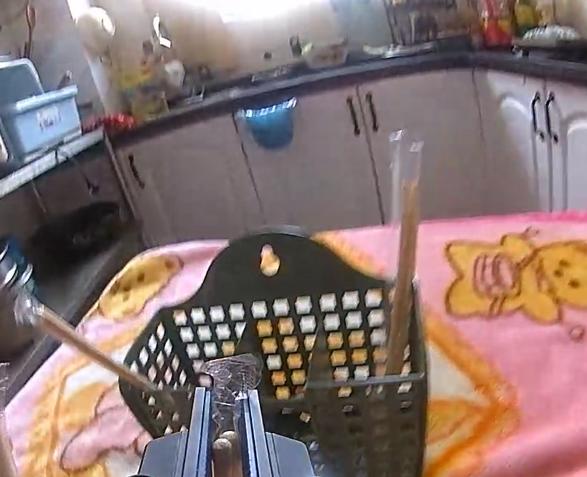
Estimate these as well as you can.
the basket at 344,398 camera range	0.21m.
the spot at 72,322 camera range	0.96m.
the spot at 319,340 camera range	0.26m.
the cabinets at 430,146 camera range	1.43m.
